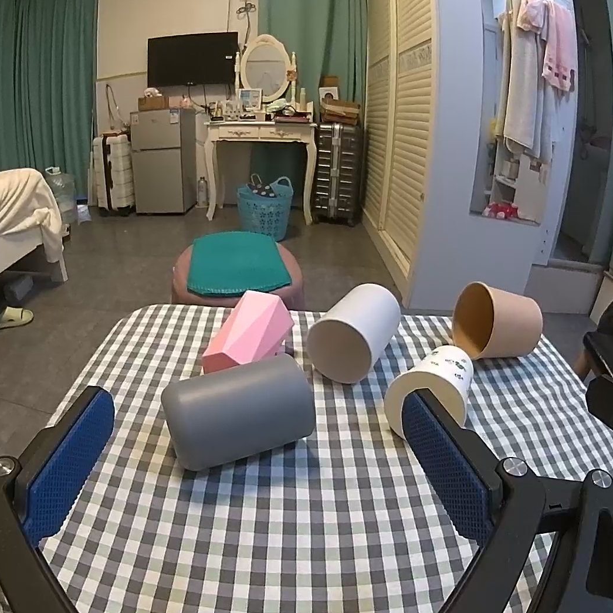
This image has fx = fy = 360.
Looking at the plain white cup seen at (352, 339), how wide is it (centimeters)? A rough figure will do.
Around 7 centimeters across.
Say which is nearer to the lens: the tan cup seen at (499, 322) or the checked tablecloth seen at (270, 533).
The closer one is the checked tablecloth.
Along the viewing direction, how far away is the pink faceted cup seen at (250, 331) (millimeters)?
332 millimeters.
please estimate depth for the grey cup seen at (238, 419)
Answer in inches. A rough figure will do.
9 inches.
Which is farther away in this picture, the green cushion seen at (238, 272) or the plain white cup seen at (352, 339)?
My answer is the green cushion.
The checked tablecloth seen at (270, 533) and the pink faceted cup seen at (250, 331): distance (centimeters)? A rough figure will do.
Around 18 centimeters, point to point.
